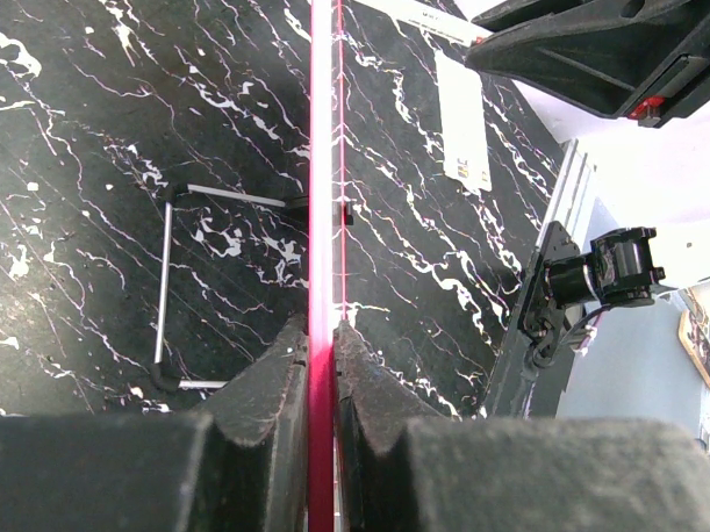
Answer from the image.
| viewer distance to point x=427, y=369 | 20 inches |
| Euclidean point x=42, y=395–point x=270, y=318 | 7 inches |
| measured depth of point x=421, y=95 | 24 inches |
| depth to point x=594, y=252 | 25 inches |
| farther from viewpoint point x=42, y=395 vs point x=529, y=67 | point x=42, y=395 |
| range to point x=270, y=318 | 16 inches |
